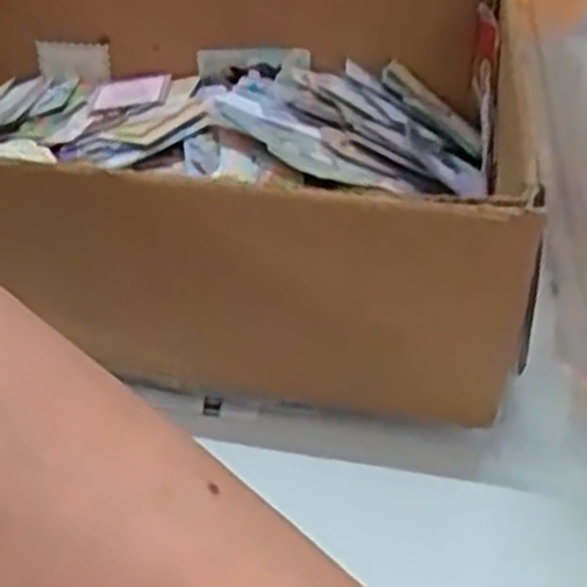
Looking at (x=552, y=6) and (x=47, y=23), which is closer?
(x=552, y=6)

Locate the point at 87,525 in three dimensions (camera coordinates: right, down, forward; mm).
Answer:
(-51, 58, 223)

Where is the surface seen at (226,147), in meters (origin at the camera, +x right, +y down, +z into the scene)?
(-0.046, -0.099, 0.602)

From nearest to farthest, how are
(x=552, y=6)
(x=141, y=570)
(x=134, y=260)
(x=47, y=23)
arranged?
1. (x=141, y=570)
2. (x=134, y=260)
3. (x=552, y=6)
4. (x=47, y=23)

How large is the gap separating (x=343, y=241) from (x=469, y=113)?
286 mm

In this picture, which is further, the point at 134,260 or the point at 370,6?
the point at 370,6

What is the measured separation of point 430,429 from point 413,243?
0.417 feet

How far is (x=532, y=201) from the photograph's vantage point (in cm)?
41.9

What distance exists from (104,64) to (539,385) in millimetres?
418

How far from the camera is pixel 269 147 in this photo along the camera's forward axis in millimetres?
570

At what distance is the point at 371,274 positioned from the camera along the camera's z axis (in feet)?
1.442

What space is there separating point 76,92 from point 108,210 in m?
0.310

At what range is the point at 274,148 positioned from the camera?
0.571 meters

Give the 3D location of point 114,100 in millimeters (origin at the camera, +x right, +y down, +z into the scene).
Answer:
(-140, -151, 688)

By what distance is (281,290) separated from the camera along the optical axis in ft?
1.499

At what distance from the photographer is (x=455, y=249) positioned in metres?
0.419

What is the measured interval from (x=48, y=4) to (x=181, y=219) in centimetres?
34.8

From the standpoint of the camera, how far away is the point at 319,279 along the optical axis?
448 mm

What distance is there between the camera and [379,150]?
58.1 centimetres

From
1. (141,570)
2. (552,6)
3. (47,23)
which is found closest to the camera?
(141,570)

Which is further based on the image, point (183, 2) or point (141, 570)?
point (183, 2)

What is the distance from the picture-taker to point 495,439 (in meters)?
0.498

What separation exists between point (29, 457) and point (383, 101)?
45.9 centimetres
